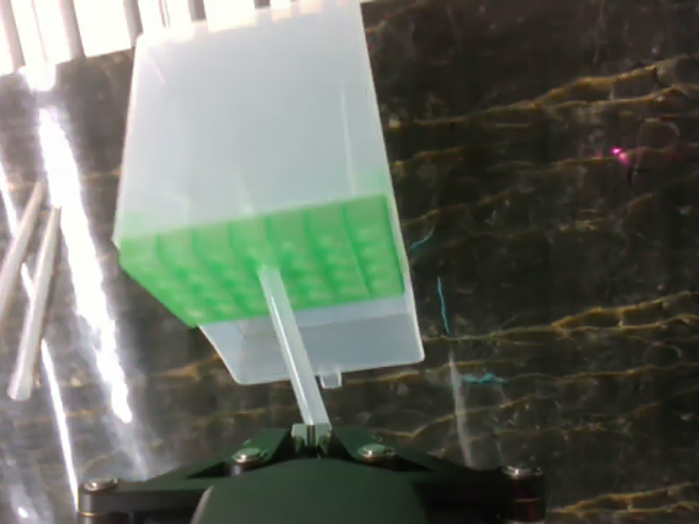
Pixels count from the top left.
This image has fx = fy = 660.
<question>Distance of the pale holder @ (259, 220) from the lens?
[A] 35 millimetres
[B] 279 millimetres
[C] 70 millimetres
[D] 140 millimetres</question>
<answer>B</answer>
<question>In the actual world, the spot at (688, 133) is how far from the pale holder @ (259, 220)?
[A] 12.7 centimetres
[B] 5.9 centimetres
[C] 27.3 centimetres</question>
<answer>C</answer>
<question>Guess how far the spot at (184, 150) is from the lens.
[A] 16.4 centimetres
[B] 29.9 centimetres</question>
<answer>B</answer>
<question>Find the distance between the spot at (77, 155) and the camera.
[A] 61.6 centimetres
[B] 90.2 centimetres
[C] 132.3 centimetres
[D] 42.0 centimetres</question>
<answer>D</answer>
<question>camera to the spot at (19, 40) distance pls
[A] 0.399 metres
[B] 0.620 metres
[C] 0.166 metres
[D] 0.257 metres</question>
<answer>A</answer>
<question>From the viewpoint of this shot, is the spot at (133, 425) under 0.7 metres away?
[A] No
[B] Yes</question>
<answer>B</answer>
